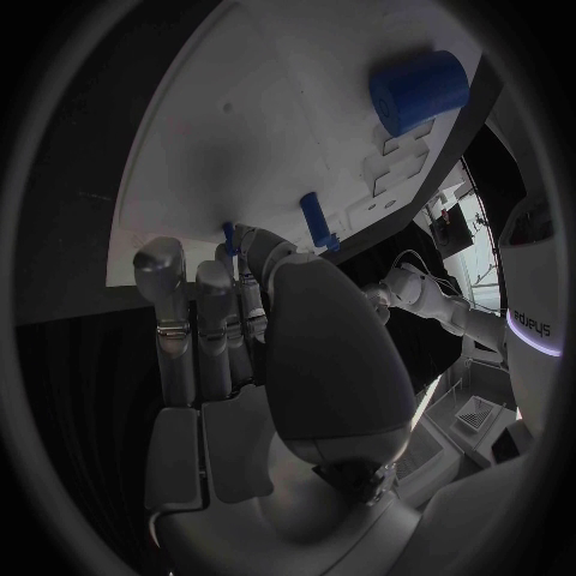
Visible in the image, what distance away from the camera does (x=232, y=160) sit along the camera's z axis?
0.235ft

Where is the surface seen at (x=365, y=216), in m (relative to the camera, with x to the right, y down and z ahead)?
(0.146, -0.102, 0.258)

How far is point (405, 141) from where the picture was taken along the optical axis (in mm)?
92

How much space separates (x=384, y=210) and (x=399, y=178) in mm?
146

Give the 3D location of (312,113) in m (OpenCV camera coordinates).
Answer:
(0.017, -0.081, 0.072)

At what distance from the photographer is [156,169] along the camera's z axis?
52 millimetres

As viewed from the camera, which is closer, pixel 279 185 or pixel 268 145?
pixel 268 145

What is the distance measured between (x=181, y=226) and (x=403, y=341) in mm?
1390

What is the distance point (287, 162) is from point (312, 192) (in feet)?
0.151

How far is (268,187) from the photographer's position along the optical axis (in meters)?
0.104

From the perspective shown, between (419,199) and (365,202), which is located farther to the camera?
(419,199)

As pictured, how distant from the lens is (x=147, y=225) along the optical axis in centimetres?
7.4

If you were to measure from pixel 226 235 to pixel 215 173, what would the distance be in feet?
0.163

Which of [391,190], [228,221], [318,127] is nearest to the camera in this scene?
[318,127]

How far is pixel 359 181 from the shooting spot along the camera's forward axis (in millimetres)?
157

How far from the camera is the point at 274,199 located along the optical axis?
4.71 inches

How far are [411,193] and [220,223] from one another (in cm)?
33.8

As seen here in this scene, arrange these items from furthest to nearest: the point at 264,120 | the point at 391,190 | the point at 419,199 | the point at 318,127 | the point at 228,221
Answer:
the point at 419,199
the point at 391,190
the point at 228,221
the point at 318,127
the point at 264,120

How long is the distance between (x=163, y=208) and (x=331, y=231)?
0.792ft

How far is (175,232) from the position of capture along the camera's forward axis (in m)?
0.096

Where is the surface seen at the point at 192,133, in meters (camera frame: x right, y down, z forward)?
(-0.038, -0.051, 0.049)

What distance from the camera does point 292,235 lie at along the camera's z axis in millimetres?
210
